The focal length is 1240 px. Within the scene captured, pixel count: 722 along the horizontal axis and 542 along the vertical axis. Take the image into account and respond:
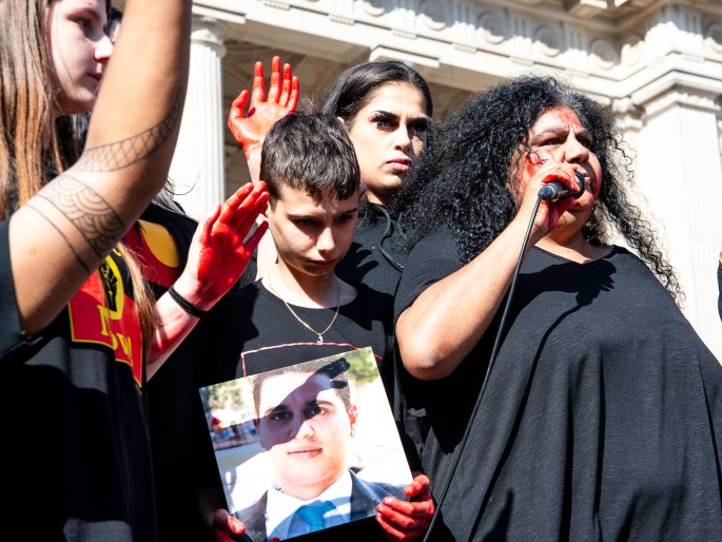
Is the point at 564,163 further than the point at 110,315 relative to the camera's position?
Yes

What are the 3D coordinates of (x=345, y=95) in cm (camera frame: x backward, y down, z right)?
(-441, -63, -6)

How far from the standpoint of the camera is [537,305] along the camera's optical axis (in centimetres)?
285

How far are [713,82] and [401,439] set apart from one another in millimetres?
14075

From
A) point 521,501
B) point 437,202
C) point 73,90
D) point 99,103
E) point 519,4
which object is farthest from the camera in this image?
point 519,4

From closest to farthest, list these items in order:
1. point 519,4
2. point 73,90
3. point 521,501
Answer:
1. point 73,90
2. point 521,501
3. point 519,4

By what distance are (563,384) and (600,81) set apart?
1448 cm

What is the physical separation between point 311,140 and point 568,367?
92 cm

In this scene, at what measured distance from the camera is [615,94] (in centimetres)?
1666

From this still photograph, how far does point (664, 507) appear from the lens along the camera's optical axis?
2.66m

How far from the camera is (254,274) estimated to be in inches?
140

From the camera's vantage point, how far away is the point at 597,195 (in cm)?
332

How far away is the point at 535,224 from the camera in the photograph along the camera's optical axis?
9.13 feet

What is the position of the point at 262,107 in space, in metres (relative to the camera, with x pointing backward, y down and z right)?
(-3.84, -0.51, -0.30)

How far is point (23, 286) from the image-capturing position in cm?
153

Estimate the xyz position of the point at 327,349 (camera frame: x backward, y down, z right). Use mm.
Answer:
(-2949, 187, -80)

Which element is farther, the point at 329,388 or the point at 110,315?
the point at 329,388

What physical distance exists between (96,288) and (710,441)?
4.87ft

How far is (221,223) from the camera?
8.22 feet

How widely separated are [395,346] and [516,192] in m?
0.54

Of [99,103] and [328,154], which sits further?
[328,154]

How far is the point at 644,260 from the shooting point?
135 inches

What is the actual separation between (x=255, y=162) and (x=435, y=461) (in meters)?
1.15
